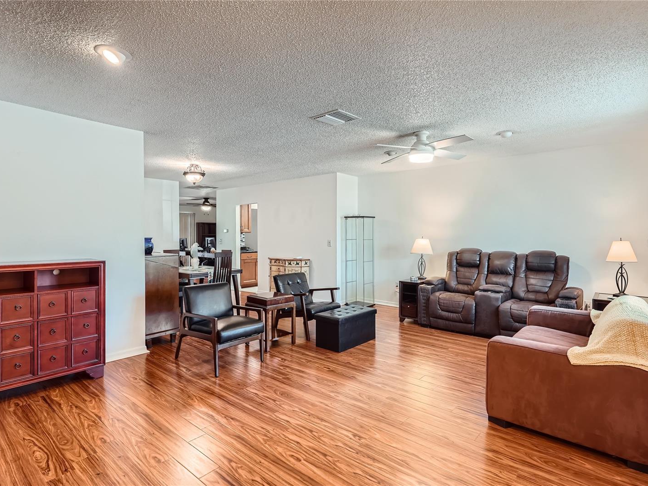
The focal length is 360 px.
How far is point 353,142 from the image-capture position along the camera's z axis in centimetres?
463

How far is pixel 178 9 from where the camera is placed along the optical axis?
6.27 ft

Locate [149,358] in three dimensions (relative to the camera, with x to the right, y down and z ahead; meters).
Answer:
(-1.92, 1.27, 3.98)

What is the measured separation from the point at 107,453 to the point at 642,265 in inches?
233

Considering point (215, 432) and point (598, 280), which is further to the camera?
point (598, 280)

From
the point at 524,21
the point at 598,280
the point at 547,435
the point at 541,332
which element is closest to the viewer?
the point at 524,21

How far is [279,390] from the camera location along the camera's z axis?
318cm

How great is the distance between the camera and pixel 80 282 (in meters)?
3.56

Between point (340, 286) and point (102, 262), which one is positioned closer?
point (102, 262)

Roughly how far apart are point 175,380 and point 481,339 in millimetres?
3756

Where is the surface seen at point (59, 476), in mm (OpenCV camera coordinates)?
(-1483, 1310, 2038)

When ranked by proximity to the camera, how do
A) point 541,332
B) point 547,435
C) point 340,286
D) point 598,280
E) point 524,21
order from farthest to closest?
point 340,286 → point 598,280 → point 541,332 → point 547,435 → point 524,21

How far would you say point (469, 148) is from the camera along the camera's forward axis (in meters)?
5.00

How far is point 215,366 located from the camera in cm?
347

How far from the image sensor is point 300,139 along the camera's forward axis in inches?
177

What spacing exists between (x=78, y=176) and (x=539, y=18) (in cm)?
407

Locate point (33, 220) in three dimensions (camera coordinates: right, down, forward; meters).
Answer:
(-2.73, -0.21, 3.41)

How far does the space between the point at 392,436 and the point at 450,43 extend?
2577mm

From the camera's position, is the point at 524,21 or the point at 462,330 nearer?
the point at 524,21

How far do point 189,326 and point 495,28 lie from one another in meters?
3.69

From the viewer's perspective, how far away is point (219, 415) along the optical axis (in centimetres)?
273

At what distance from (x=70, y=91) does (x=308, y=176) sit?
4563 mm

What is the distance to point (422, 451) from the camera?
229 cm
